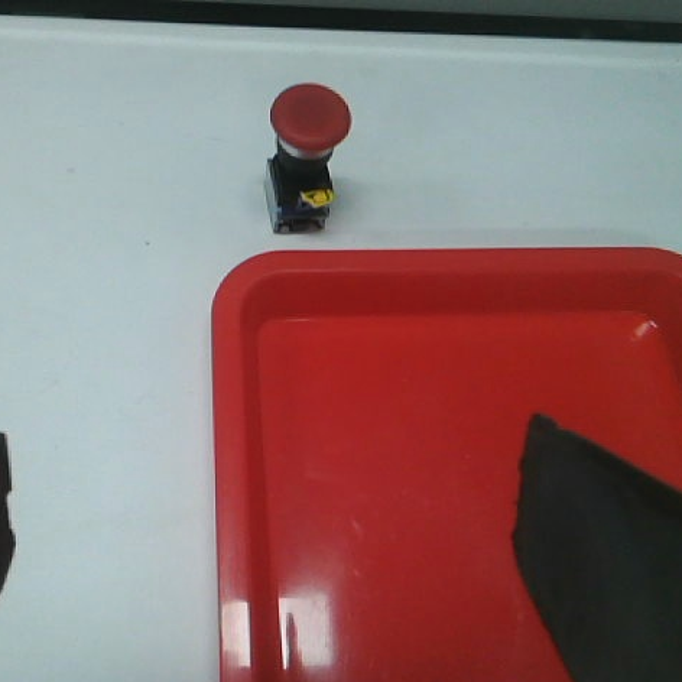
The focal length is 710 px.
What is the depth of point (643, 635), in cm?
7.5
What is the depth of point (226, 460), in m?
0.30
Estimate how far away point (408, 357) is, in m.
0.37
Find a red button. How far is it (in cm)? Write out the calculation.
Position in the image: (309, 116)
Opposite edges: (270, 117), (350, 117)
Size in the image = 350 − 270 = 80 px
True size ≈ 3.8 cm
Depth = focal length × true size ÷ size in the image = 710 × 3.8 ÷ 80 = 33.7 cm
